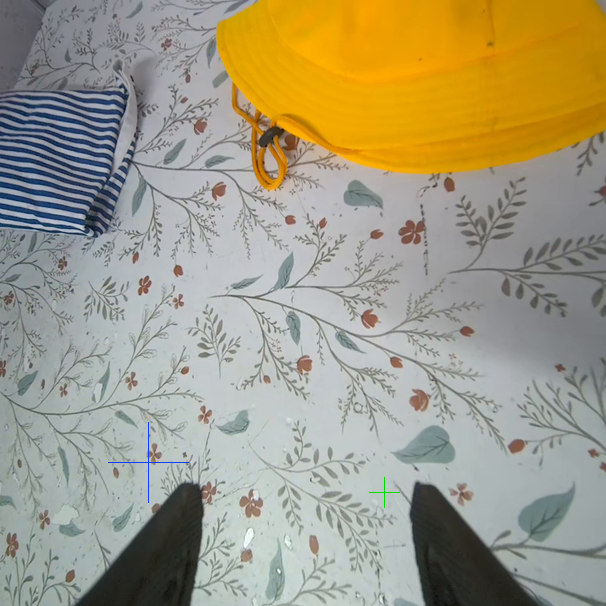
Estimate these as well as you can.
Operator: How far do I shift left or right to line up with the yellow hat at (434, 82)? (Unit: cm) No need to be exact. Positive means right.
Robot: 9
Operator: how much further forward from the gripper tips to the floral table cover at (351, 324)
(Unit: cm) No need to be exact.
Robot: 14
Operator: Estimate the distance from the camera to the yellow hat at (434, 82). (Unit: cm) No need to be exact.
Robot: 23
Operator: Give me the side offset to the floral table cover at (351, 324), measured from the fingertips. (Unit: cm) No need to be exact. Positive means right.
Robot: 3
